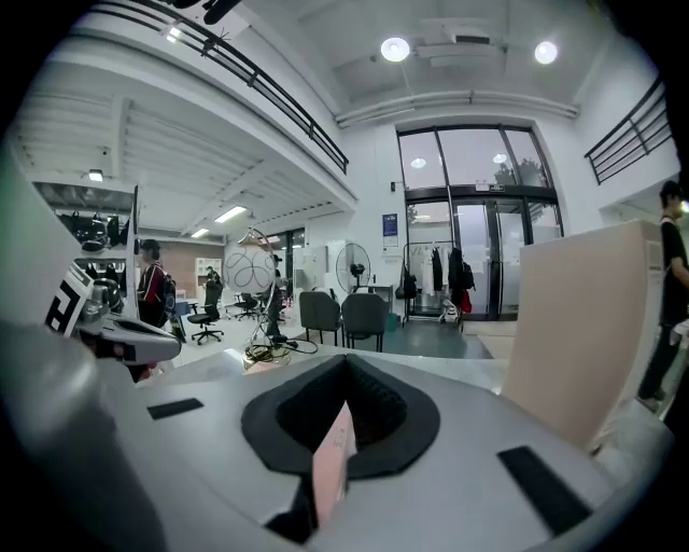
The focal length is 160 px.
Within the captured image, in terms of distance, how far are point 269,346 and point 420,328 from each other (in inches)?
108.21

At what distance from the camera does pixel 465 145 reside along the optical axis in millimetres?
2554

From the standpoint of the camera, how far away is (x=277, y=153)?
149.3 cm

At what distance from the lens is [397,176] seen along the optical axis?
9.796 feet

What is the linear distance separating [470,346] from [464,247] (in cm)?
187.2

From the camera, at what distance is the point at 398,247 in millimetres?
3007

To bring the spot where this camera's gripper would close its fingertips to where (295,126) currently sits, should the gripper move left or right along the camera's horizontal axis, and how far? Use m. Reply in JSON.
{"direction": "left", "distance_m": 0.625}

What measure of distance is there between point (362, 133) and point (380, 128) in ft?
1.50

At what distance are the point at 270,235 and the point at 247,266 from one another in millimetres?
5131

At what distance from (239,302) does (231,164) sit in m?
3.64

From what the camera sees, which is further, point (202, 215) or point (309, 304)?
point (202, 215)

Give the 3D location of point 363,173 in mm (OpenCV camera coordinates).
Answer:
(360, -2255, 3279)

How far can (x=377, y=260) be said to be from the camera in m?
3.18

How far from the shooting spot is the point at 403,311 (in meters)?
2.96

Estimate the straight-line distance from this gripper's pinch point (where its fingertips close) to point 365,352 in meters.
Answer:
0.47

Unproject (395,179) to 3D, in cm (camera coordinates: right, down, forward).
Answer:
(99.8, -195.3, 301.0)

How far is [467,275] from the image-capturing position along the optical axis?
230.9 centimetres

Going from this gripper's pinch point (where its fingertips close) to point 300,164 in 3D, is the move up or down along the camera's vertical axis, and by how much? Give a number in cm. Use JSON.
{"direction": "up", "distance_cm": 145.8}

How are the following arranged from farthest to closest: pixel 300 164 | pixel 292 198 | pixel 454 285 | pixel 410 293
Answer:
pixel 292 198, pixel 410 293, pixel 454 285, pixel 300 164

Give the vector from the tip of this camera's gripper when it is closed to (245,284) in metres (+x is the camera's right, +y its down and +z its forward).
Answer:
(-0.229, -0.030, 0.238)

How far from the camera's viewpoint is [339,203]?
117.58 inches

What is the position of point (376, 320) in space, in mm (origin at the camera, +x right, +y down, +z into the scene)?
(259, 413, 1408)

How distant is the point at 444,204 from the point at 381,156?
5.565 feet

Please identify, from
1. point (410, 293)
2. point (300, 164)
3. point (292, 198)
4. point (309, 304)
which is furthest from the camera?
point (292, 198)

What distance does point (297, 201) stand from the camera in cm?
333.8

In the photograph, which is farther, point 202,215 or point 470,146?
point 202,215

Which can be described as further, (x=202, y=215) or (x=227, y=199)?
(x=202, y=215)
